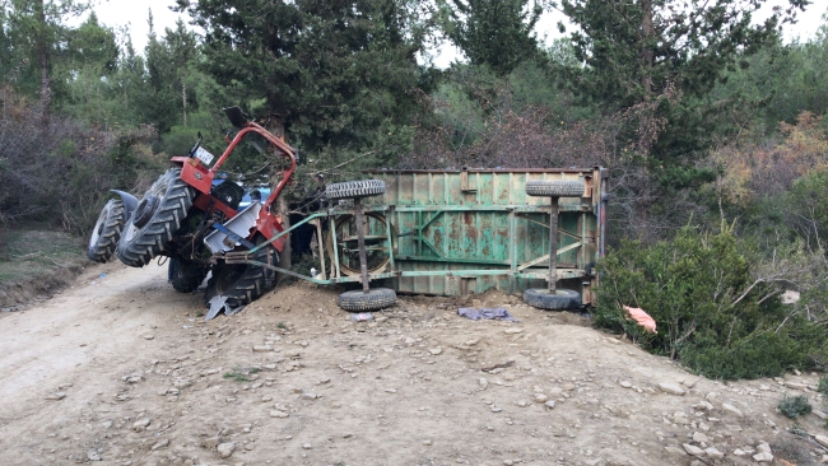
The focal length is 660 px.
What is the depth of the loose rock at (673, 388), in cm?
605.9
